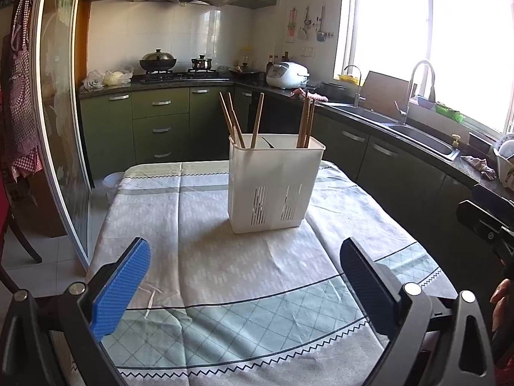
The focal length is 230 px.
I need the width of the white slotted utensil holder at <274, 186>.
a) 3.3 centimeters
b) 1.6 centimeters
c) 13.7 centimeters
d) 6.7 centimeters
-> c
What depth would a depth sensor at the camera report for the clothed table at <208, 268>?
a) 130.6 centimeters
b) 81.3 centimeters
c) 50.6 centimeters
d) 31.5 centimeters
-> d
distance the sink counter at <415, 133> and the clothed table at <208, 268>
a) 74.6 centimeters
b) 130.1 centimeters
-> b
